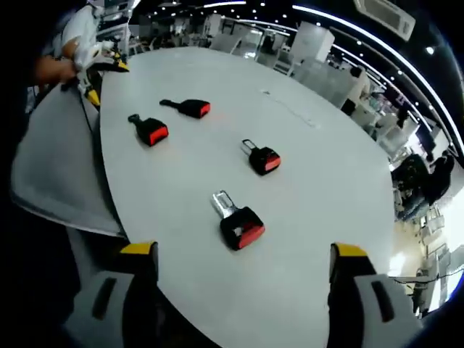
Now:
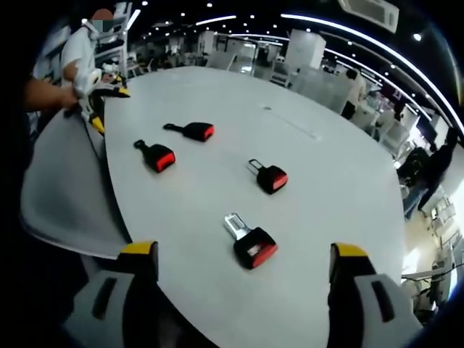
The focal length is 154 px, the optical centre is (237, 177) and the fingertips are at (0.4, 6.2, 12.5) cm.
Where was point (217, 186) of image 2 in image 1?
[208, 163]
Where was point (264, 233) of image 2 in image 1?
[253, 213]
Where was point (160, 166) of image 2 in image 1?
[152, 140]
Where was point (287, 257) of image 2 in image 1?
[275, 239]
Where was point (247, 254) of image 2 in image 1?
[233, 233]
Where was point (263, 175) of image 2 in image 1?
[256, 155]
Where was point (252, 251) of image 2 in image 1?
[238, 230]
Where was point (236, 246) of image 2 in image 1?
[223, 224]
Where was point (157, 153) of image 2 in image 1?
[150, 127]
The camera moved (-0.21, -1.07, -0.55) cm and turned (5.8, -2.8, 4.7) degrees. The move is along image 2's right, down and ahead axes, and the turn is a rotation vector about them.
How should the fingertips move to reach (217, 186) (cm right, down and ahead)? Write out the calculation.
Match in image 1: (208, 163)
Lens distortion: small
Corrected for the turn = (208, 163) rotated by (-5.8, 2.8, -4.7) degrees = (215, 181)
Disparity in y = 181 - 186 = -5 px, too small to triangulate
Depth ≈ 28.2 cm
Right of the camera = (x - centre x) · depth / focal length = (217 - 237) · 28.2 / 154 = -3.7 cm
Down from the camera = (y - centre y) · depth / focal length = (186 - 177) · 28.2 / 154 = 1.6 cm
From the fingertips = (right, down, depth) - fingertips = (-3.7, 1.6, 28.2) - (0.4, 6.2, 12.5) = (-4.1, -4.6, 15.7) cm
Between the fingers? no
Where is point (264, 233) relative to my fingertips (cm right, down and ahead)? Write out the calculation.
Match in image 1: (253, 213)
Lens distortion: small
Corrected for the turn = (253, 213) rotated by (-5.8, 2.8, -4.7) degrees = (265, 228)
Disparity in y = 228 - 233 = -5 px, too small to triangulate
Depth ≈ 20.6 cm
Right of the camera ≈ 3.9 cm
Down from the camera ≈ 7.8 cm
From the fingertips = (right, down, depth) - fingertips = (3.9, 7.8, 20.6) - (0.4, 6.2, 12.5) = (3.5, 1.6, 8.1) cm
Between the fingers? no
